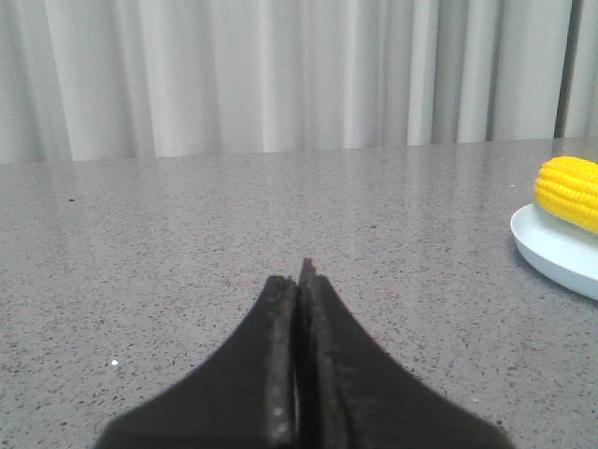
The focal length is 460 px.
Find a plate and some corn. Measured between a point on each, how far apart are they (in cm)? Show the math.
Plate: at (562, 250), depth ≈ 36.1 cm
Corn: at (567, 181), depth ≈ 37.4 cm
Offset across the image ≈ 5.5 cm
Depth offset = 37.4 - 36.1 = 1.3 cm
Total distance = sqrt(offset across the image^2 + depth offset^2) = sqrt(5.5^2 + 1.3^2) = 5.7 cm
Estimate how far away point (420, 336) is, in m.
0.270
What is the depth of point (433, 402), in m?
0.065
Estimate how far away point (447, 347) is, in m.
0.259
